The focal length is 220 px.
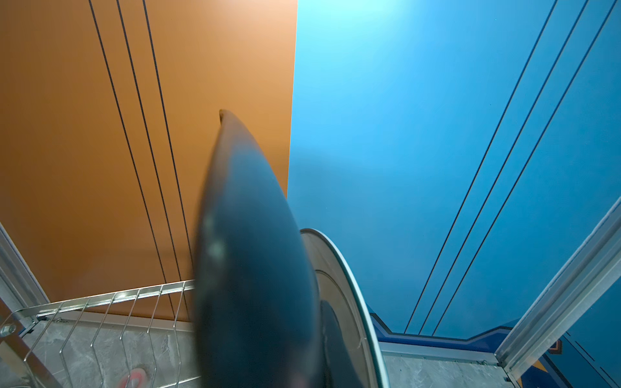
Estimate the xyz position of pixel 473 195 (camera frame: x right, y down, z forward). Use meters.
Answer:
(0.305, 0.012, 0.388)

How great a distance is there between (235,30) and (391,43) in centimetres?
21.3

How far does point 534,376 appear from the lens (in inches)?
20.10

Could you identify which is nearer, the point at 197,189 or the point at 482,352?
the point at 197,189

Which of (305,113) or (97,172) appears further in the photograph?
(97,172)

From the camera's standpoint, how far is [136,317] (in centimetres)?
55.8

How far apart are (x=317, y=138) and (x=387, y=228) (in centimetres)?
21.7

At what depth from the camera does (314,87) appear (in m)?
0.323

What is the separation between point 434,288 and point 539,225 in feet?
0.733

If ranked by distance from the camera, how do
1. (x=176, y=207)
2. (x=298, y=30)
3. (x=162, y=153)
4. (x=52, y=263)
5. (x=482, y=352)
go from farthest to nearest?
(x=482, y=352)
(x=52, y=263)
(x=176, y=207)
(x=162, y=153)
(x=298, y=30)

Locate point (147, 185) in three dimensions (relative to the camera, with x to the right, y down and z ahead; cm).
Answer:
(-28.8, -0.5, 40.5)

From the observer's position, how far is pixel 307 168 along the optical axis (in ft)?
1.244

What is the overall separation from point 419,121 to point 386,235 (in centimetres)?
20.8

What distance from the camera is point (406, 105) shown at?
329 millimetres

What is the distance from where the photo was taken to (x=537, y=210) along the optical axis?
39.6 cm

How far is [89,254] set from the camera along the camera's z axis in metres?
0.486

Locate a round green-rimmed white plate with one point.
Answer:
[339, 278]

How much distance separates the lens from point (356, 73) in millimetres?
313
